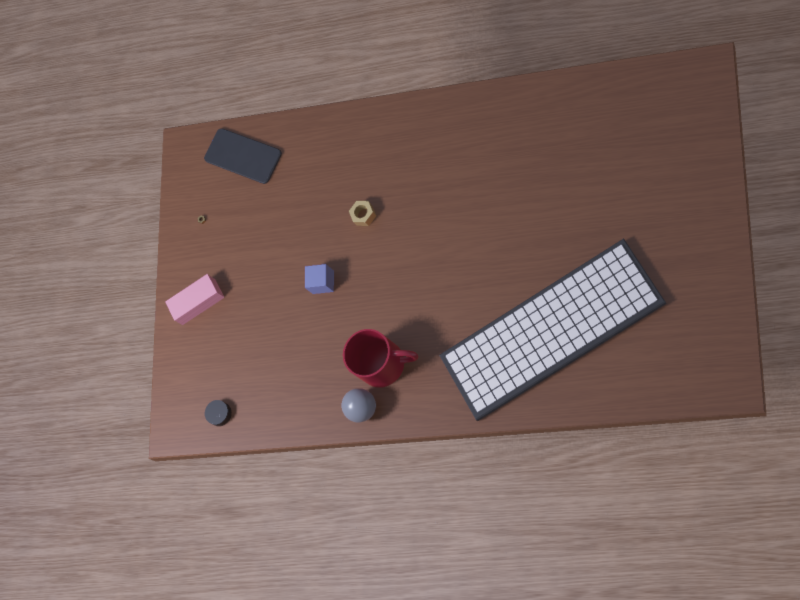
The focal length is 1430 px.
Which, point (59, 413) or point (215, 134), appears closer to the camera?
point (215, 134)

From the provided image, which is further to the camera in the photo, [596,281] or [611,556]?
[611,556]

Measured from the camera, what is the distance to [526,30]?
3.557 meters

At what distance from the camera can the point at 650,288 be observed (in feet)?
7.501

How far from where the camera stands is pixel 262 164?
2588 mm

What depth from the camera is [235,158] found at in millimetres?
2610

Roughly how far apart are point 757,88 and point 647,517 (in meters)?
1.027

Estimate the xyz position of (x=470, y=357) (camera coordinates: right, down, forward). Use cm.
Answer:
(11.6, 9.4, 234.8)

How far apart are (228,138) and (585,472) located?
1151mm

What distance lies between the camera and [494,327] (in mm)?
2352

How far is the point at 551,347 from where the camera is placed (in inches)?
90.87

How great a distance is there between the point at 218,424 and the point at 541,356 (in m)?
0.575

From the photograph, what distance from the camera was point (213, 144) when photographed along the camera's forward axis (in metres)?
2.633

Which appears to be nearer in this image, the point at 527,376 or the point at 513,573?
the point at 527,376

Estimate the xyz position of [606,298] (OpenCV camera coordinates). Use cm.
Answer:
(33.2, -0.2, 230.2)

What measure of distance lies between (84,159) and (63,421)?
72.2cm

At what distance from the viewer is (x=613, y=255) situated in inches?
91.27
